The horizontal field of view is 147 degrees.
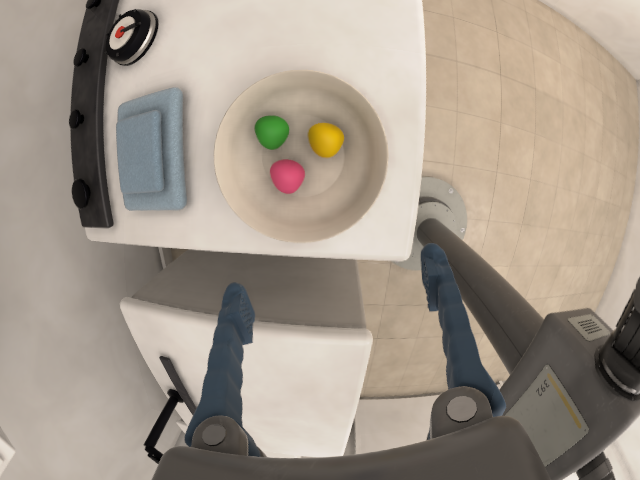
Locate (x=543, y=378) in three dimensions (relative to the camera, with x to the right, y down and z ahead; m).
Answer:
(0.392, 0.243, 0.263)

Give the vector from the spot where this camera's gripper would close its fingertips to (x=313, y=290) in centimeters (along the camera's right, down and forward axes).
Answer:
(-2.8, 11.3, 53.0)

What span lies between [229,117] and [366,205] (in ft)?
0.746

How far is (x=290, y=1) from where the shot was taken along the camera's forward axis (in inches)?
10.65

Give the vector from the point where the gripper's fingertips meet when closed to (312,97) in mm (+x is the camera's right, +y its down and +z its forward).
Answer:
(-20, -235, 144)

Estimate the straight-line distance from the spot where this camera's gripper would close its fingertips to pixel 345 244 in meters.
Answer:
0.245

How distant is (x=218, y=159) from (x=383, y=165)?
0.229 meters

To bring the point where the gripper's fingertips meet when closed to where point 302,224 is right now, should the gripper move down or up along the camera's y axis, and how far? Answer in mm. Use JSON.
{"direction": "up", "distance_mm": 55}

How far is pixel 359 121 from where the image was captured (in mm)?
321

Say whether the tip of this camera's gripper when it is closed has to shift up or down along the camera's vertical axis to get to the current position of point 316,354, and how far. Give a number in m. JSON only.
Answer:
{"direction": "down", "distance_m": 0.230}

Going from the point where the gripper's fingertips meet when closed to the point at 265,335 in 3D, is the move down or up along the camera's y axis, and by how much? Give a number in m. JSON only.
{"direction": "down", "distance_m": 0.182}

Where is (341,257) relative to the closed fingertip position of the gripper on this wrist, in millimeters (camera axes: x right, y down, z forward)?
(27, -1, 256)

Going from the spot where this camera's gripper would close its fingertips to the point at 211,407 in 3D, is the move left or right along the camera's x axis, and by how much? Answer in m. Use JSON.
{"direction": "left", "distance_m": 0.051}

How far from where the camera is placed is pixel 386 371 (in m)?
1.761

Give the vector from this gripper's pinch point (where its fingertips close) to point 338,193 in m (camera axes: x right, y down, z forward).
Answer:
(0.018, -0.101, 0.198)

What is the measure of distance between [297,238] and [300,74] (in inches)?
9.00

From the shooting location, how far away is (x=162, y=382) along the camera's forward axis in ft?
2.186

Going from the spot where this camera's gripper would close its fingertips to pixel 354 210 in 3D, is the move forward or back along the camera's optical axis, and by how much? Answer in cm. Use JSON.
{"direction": "forward", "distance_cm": 17.6}

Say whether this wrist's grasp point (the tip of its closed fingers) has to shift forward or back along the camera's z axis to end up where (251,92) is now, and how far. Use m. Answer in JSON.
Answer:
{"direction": "forward", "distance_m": 0.114}

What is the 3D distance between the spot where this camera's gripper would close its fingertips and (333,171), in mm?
236
